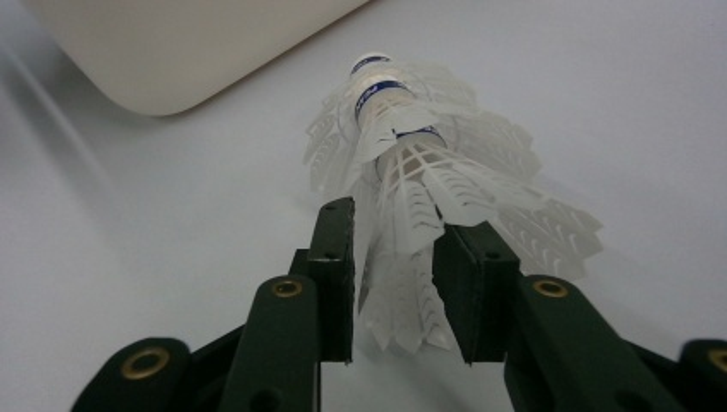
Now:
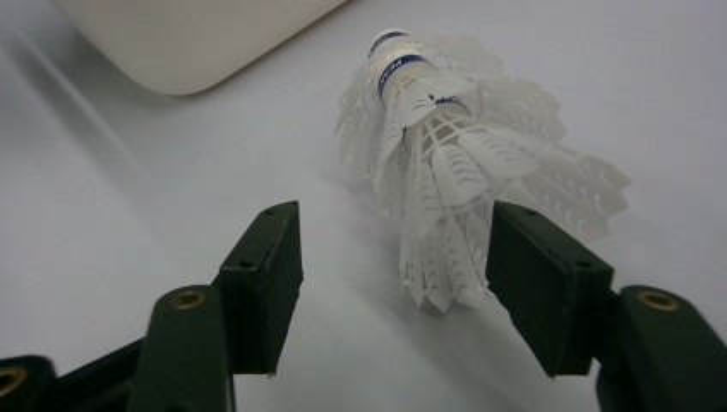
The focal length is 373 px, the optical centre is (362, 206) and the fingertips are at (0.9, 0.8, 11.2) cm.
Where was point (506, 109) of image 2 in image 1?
[482, 138]
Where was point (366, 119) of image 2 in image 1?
[342, 145]
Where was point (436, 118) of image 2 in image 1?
[407, 149]
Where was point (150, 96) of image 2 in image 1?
[131, 117]
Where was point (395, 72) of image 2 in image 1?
[371, 99]
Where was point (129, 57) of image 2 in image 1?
[106, 79]
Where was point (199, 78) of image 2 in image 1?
[180, 98]
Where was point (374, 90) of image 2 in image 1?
[351, 115]
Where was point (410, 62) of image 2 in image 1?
[387, 88]
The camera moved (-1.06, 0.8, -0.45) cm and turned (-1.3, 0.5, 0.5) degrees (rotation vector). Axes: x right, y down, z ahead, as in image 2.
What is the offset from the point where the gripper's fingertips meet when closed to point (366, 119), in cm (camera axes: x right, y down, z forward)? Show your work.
Same point in image 1: (342, 145)
Lens distortion: small
Without the rotation = (342, 145) rotated by (1.3, -0.5, -0.5) degrees = (338, 136)
Parallax in x = 338 - 366 = -28 px
Pixels from centre = 338 - 362 = -24 px
Depth = (focal length × move right - pixels from centre × move ahead) / parallax = (373 × (-1.06) - (-24) × (-0.45)) / (-28) = (-395.38 - 10.8) / (-28) = -406.18 / (-28) = 14.5 cm
Right of the camera = (x - centre x) × depth / focal length = (366 - 362) × 14.5 / 373 = 0.2 cm
Down from the camera = (y - centre y) × depth / focal length = (119 - 206) × 14.5 / 373 = -3.4 cm
Offset = (right, down, depth) - fingertips = (0.2, -3.4, 14.5) - (0.9, 0.8, 11.2) = (-0.7, -4.2, 3.3) cm
Between the fingers? no
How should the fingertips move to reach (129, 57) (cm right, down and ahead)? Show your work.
Same point in image 1: (106, 79)
Lens distortion: small
Without the rotation = (106, 79) rotated by (1.3, -0.5, -0.5) degrees = (98, 71)
Parallax in x = 98 - 129 = -31 px
Pixels from centre = 98 - 362 = -264 px
Depth = (focal length × move right - pixels from centre × move ahead) / parallax = (373 × (-1.06) - (-264) × (-0.45)) / (-31) = (-395.38 - 118.8) / (-31) = -514.18 / (-31) = 16.6 cm
Right of the camera = (x - centre x) × depth / focal length = (129 - 362) × 16.6 / 373 = -10.4 cm
Down from the camera = (y - centre y) × depth / focal length = (57 - 206) × 16.6 / 373 = -6.6 cm
Offset = (right, down, depth) - fingertips = (-10.4, -6.6, 16.6) - (0.9, 0.8, 11.2) = (-11.3, -7.4, 5.4) cm
Between the fingers? no
